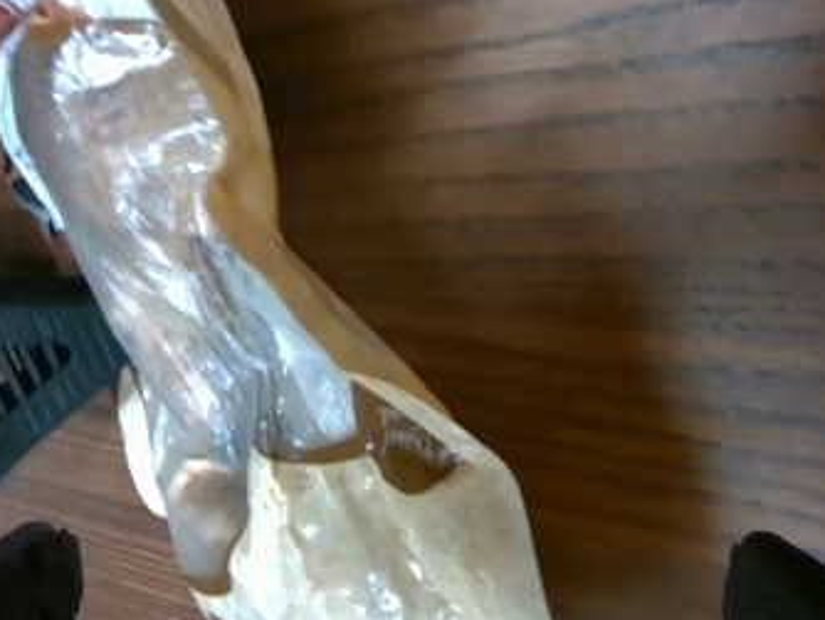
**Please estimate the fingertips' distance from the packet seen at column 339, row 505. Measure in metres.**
About 0.043 metres.

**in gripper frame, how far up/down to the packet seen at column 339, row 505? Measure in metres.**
Down by 0.020 metres.

